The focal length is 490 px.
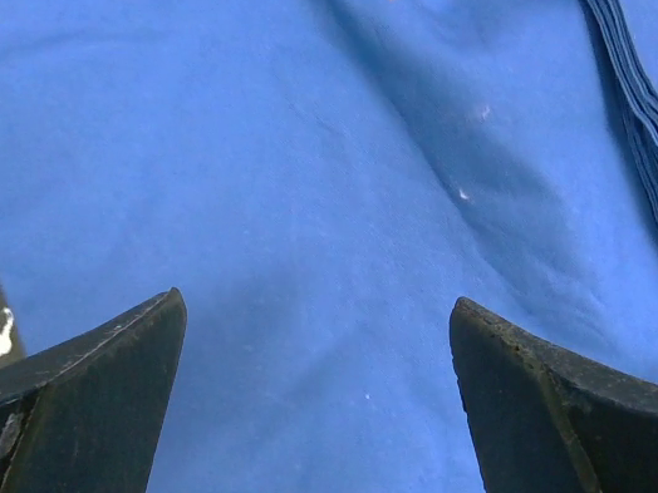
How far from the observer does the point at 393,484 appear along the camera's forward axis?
0.235 meters

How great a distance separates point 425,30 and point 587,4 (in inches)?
3.02

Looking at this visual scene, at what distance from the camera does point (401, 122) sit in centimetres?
24.2

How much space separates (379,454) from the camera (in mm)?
234

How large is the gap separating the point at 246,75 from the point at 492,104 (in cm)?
11.5

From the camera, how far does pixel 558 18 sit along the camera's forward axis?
218 mm

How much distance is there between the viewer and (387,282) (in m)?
0.240

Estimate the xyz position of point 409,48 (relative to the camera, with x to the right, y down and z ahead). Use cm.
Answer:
(3.7, -9.0, 22.3)

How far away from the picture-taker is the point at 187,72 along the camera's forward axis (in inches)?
9.03

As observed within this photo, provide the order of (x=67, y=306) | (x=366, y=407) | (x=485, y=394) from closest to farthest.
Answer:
(x=485, y=394) < (x=67, y=306) < (x=366, y=407)

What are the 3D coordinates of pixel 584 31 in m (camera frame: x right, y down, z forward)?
(0.117, -0.099, 0.226)

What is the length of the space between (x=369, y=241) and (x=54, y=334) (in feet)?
0.485

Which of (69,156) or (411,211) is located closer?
(69,156)

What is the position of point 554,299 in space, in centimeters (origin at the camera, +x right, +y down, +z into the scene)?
(10.7, 2.5, 23.5)

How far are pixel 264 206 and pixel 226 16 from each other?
0.094 meters

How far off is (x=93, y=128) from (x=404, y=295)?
164 mm

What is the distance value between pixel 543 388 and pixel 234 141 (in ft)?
0.603

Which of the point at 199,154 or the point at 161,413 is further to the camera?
the point at 199,154

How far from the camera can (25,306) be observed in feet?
0.682

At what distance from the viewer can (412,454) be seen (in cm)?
23.7

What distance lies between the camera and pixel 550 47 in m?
0.217

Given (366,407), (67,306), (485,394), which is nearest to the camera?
(485,394)

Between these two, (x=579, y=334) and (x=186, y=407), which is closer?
(x=186, y=407)
